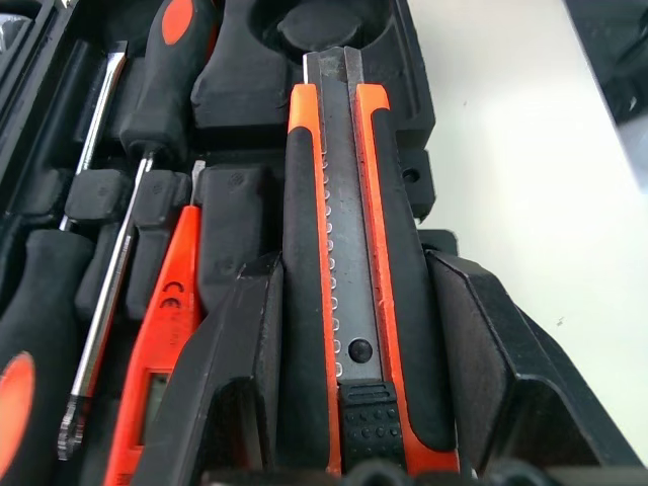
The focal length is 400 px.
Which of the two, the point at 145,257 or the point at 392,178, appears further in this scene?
the point at 145,257

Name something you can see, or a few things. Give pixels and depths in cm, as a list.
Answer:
- utility knife (344,254): 9.1 cm

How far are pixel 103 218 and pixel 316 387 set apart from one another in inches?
3.49

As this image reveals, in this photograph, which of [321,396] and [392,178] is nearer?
[321,396]

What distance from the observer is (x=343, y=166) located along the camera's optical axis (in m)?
0.101

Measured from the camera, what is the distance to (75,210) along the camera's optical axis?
124 mm

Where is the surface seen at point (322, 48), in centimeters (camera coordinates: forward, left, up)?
(15.6, -0.1, 7.7)

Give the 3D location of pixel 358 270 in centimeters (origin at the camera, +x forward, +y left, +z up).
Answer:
(8.9, -0.8, -0.6)

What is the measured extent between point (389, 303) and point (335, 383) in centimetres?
1.9

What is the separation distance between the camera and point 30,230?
12.8 cm

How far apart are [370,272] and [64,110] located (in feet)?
0.437

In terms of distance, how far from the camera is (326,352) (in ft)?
0.253

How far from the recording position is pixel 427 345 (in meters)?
0.079

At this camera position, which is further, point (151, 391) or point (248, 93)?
point (248, 93)

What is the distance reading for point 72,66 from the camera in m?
0.157

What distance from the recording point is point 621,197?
13.8 cm

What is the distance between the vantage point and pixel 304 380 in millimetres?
74
